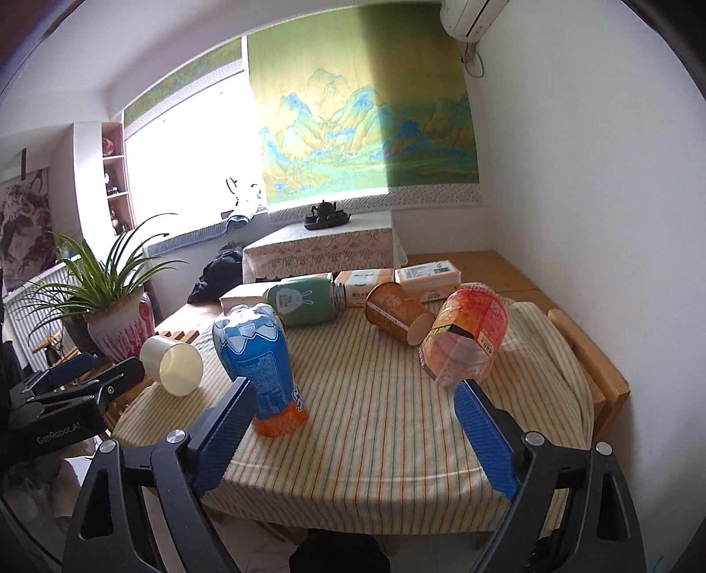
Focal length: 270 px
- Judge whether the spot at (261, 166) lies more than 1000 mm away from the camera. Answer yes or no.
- Yes
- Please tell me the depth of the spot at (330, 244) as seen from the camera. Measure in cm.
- 115.0 cm
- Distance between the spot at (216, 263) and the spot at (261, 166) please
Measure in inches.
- 30.8 in
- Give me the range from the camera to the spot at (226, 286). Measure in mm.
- 1471 mm
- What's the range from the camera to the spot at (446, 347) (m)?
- 0.255 m
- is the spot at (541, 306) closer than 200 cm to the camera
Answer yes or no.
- Yes
